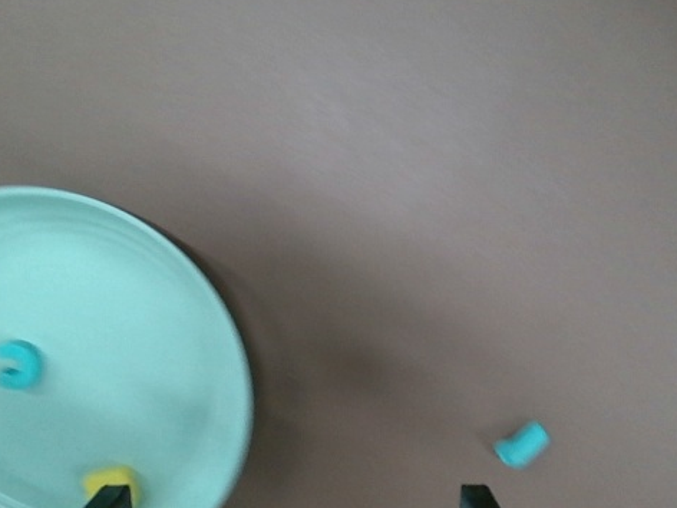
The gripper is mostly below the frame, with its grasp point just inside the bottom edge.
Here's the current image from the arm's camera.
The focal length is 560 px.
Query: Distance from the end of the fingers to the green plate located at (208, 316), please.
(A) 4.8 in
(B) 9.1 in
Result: A
